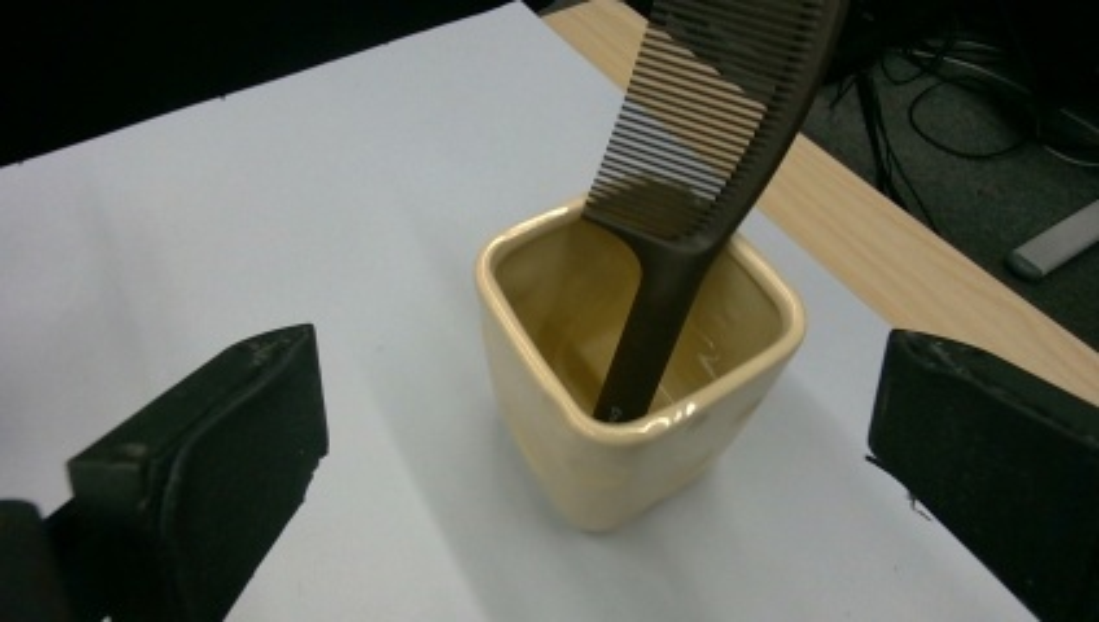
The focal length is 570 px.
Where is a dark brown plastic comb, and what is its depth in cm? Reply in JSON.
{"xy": [729, 66], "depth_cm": 15.9}
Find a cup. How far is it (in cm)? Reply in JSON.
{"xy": [558, 270], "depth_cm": 21.2}
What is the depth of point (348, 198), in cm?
34.3
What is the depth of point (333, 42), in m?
0.622
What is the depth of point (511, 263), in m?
0.189
